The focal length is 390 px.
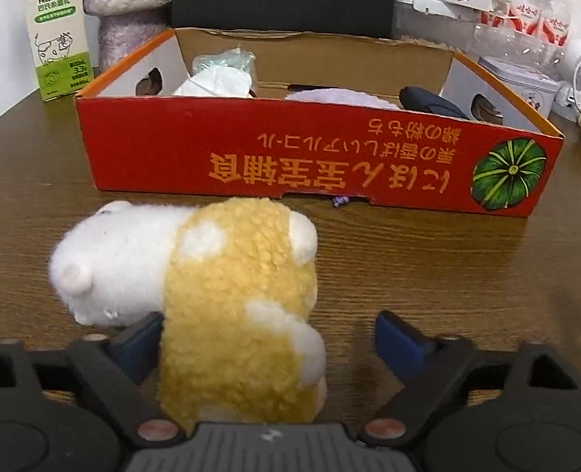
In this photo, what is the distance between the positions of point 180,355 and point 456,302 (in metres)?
0.15

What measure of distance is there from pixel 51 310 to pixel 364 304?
0.16 meters

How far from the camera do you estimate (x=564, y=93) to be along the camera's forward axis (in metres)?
0.49

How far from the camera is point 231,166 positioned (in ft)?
0.78

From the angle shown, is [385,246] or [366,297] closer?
[366,297]

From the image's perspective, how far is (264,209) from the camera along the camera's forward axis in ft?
0.49

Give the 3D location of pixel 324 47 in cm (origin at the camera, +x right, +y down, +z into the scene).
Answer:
(3.9, -20.6, 39.2)

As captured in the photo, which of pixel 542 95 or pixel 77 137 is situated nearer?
pixel 77 137

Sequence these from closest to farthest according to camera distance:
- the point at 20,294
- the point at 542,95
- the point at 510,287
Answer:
the point at 20,294, the point at 510,287, the point at 542,95

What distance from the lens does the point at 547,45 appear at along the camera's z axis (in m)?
0.43

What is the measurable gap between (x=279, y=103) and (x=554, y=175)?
0.976 feet

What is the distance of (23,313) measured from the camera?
168 mm

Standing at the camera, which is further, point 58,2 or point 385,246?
point 58,2

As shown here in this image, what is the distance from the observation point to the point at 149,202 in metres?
0.25

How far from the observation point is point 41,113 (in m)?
0.37

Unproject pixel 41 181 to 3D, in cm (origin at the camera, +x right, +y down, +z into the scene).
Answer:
(-19.6, -4.2, 26.2)

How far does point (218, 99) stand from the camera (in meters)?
0.21

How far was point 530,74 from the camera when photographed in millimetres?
408

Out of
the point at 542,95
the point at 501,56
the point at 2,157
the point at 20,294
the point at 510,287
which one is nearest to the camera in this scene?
the point at 20,294

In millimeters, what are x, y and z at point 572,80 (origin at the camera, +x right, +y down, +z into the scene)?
(442, -234, 451)

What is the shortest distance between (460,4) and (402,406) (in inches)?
17.62

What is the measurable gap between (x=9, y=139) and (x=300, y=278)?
36.4 centimetres

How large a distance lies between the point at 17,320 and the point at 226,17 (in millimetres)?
379
